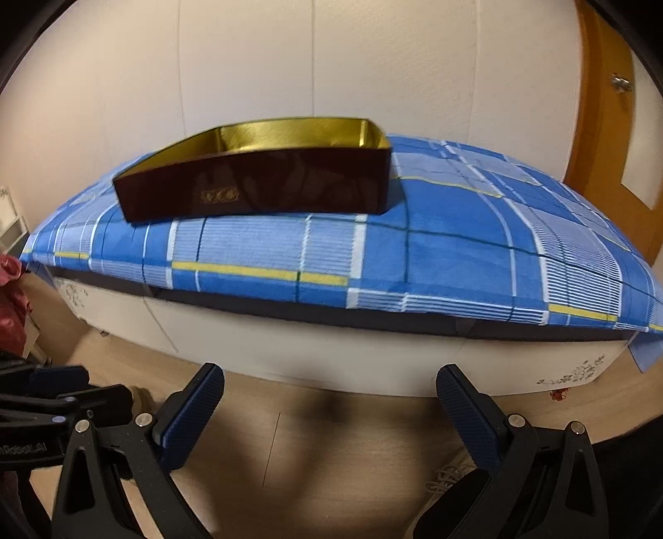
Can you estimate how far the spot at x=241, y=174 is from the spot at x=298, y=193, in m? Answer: 0.048 meters
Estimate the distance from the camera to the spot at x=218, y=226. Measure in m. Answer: 0.201 meters
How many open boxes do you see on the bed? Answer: Just one.
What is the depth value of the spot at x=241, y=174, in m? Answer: 0.177 meters
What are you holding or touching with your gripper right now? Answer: My gripper is open and isn't holding or touching anything.
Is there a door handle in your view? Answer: Yes, there is.
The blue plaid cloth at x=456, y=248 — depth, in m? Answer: 0.190 meters
